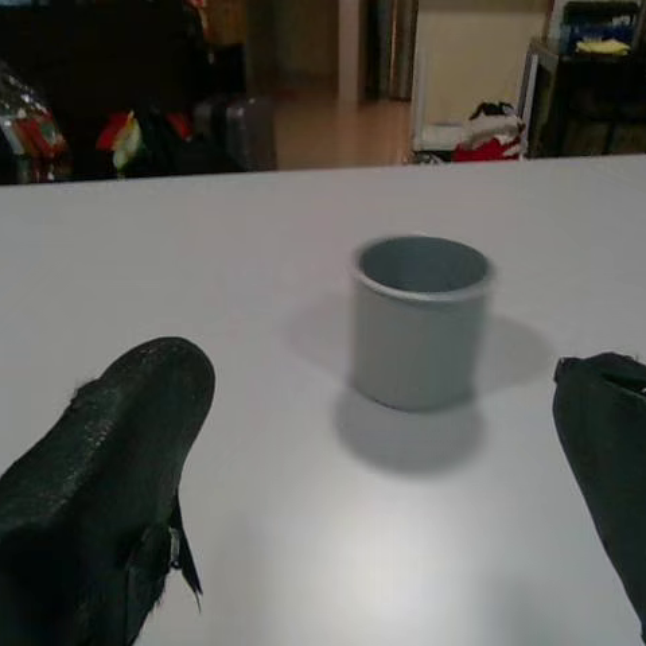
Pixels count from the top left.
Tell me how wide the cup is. The cup measures 7.0 centimetres across.
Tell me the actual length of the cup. The length of the cup is about 10.2 centimetres.
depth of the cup The cup sits 27.8 centimetres from the camera.
